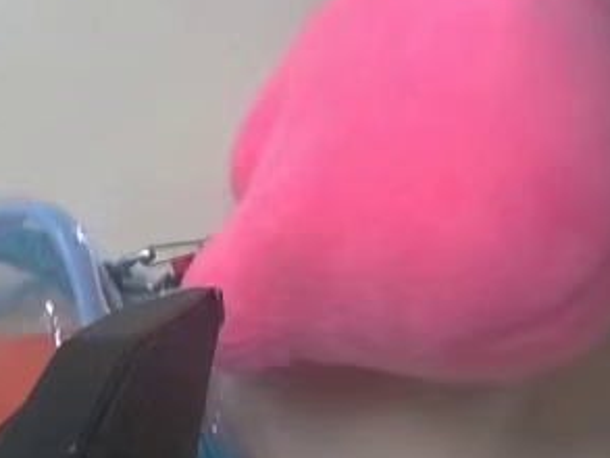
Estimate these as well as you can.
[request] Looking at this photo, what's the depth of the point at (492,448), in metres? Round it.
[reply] The depth of the point at (492,448) is 0.14 m.
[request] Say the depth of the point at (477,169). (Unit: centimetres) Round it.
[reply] The point at (477,169) is at a depth of 11 cm.
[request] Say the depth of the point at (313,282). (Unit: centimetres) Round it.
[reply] Seen from the camera, the point at (313,282) lies at a depth of 11 cm.
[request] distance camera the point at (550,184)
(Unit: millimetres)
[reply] Looking through the camera, the point at (550,184) is about 104 mm away.
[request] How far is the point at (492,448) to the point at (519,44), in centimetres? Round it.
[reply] From the point at (492,448) to the point at (519,44) it is 7 cm.
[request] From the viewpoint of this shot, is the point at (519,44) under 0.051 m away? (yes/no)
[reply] No
